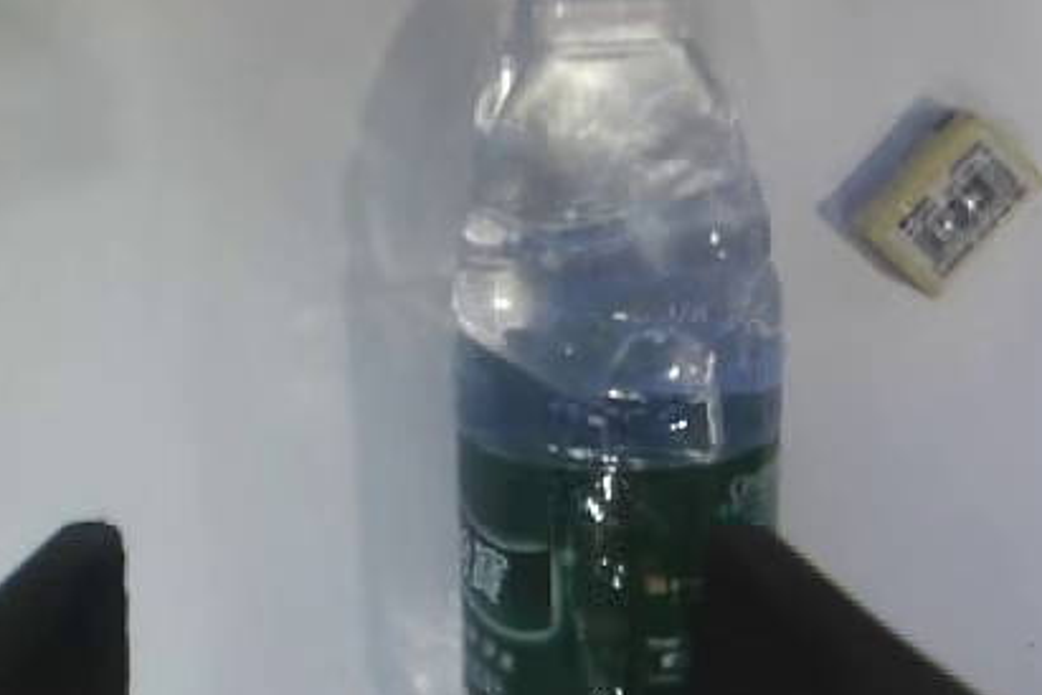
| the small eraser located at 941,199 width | 1 in |
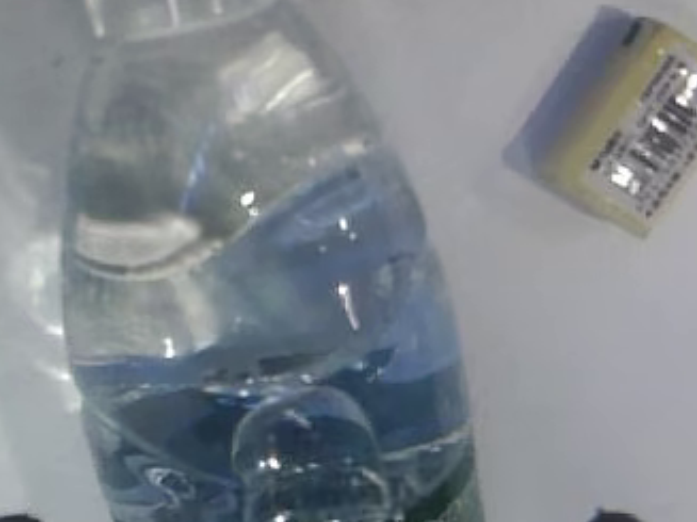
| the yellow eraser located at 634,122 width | 1 in |
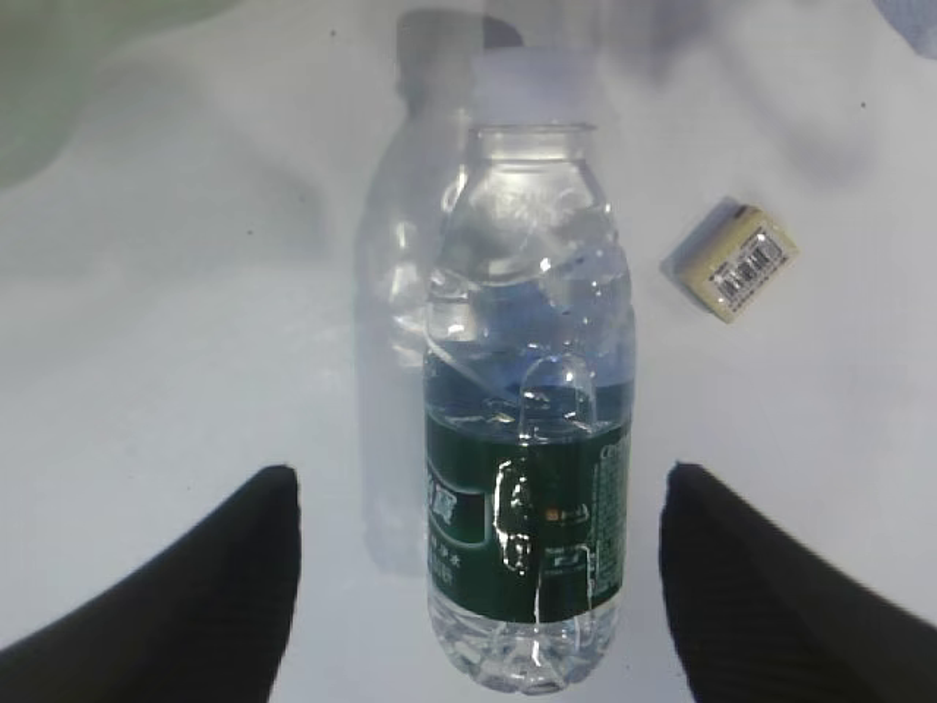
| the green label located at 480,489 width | 2 in |
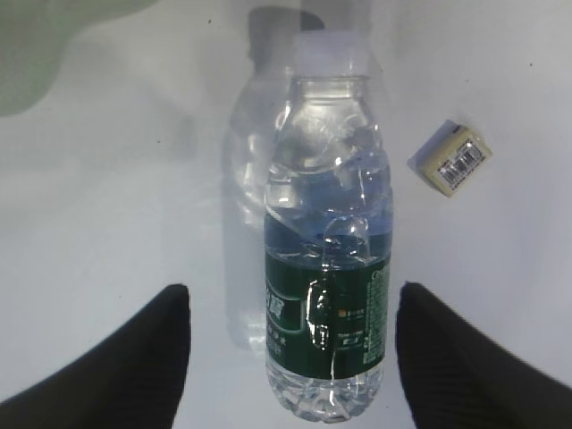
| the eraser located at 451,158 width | 1 in |
